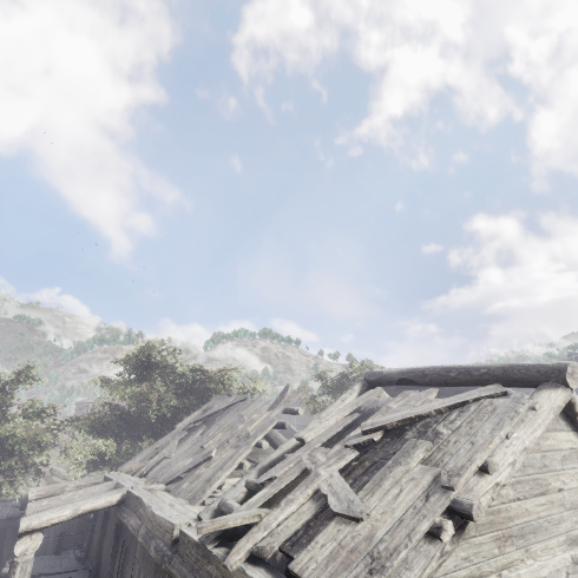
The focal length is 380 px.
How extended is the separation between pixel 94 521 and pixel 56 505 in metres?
3.09

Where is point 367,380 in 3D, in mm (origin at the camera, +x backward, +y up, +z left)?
(-9767, -2556, -2110)

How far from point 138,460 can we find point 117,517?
15.5 feet

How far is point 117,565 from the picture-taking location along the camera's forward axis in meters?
9.24

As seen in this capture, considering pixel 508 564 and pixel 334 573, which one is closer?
pixel 334 573

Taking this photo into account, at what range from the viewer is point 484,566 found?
4141 mm

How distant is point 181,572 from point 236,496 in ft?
5.50

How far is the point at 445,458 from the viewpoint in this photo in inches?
192

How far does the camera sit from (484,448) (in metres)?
4.64

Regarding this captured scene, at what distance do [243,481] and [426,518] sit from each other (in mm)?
4551

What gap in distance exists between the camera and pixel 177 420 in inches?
839

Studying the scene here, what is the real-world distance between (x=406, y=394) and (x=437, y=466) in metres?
2.88

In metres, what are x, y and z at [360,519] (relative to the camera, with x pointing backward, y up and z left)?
(-4.22, -2.81, -0.86)

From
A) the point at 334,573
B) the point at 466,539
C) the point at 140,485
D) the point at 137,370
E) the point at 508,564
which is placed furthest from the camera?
the point at 137,370

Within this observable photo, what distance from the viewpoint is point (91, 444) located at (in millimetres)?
18587

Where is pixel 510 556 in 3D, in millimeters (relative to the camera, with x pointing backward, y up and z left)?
(-4436, -3518, -2880)

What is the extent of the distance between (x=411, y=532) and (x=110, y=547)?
1038 centimetres

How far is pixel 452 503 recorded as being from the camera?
13.3 feet

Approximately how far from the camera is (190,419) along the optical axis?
16.1 metres

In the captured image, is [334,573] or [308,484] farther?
[308,484]

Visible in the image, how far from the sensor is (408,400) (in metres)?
7.25

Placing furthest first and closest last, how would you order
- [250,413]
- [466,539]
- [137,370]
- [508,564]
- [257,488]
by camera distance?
1. [137,370]
2. [250,413]
3. [257,488]
4. [508,564]
5. [466,539]

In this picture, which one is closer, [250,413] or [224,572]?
[224,572]
